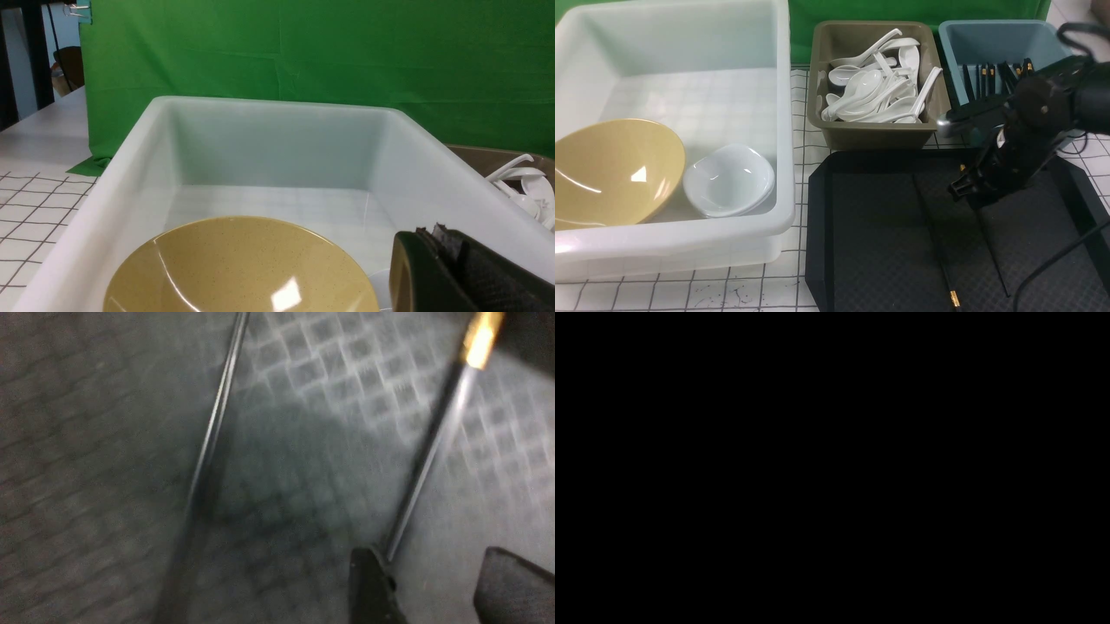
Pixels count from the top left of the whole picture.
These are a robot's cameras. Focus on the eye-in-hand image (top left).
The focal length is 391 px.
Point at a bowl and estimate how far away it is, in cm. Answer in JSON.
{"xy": [238, 268], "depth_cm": 40.6}
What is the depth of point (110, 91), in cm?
66.5
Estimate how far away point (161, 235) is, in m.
0.394
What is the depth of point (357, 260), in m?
0.518
